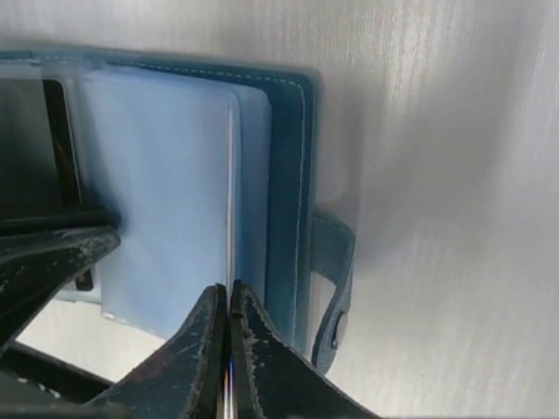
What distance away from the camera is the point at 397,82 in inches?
6.02

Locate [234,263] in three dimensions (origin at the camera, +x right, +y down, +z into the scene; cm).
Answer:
(-1.4, 1.7, 18.2)

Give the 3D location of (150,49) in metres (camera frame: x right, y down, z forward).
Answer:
(-0.040, -0.050, 0.181)

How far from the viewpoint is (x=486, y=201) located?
0.508 ft

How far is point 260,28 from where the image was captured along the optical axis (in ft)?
0.53

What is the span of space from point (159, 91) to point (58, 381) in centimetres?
17.6

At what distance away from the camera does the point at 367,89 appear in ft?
0.51

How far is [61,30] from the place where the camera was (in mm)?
193

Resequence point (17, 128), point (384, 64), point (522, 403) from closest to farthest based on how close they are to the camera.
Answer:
point (384, 64), point (522, 403), point (17, 128)

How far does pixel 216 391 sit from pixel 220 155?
0.10 m

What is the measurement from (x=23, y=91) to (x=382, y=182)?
0.12m

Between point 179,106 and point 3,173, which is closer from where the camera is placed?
point 179,106

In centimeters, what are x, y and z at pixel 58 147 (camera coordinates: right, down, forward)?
(-7.6, -2.1, 19.7)

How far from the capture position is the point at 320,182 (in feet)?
0.57

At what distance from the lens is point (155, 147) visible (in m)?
0.18

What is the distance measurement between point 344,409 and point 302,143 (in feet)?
0.33

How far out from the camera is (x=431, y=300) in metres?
0.17

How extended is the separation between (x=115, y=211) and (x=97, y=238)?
1.1 cm

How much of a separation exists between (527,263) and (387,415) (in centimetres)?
7.5

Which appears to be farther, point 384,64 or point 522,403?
point 522,403

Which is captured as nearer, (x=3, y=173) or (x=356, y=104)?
(x=356, y=104)

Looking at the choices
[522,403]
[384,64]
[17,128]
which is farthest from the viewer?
[17,128]

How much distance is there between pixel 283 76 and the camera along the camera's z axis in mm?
163
